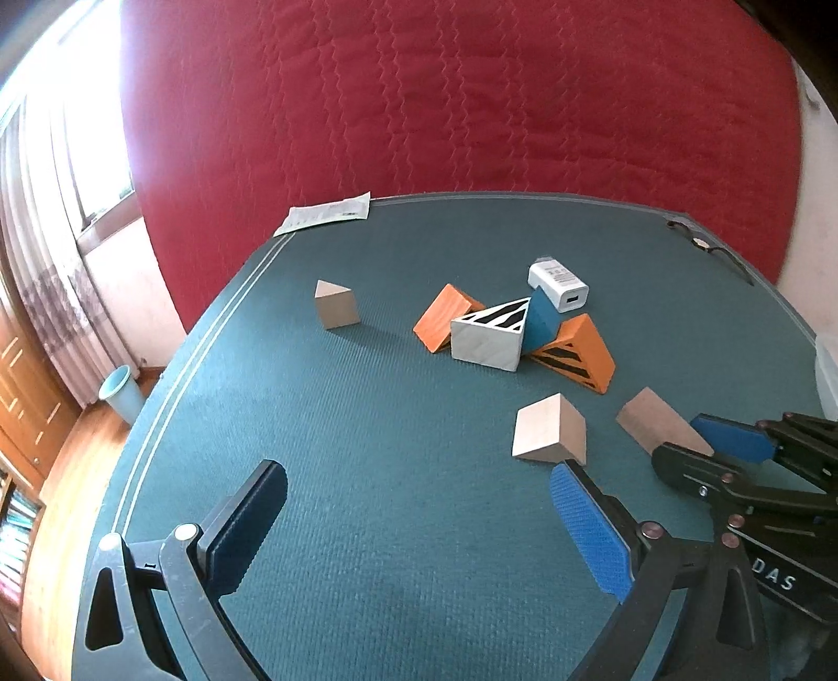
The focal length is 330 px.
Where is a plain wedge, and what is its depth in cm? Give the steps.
Position in the image: (337, 304)
Edges: (330, 282), (341, 327)
Apparent size = √((341 − 330)² + (327 − 282)²) = 46 px
Real size ≈ 3.3 cm
Distance = focal length × real size ÷ apparent size = 330 × 3.3 ÷ 46 = 23.7 cm
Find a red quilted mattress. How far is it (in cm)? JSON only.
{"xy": [472, 105], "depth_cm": 39.0}
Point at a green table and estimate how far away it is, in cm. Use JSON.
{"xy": [367, 472], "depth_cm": 14.5}
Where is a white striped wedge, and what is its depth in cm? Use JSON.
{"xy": [490, 336], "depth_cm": 17.4}
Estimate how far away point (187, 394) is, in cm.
19.5
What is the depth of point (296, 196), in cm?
50.8
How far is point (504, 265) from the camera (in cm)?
27.8
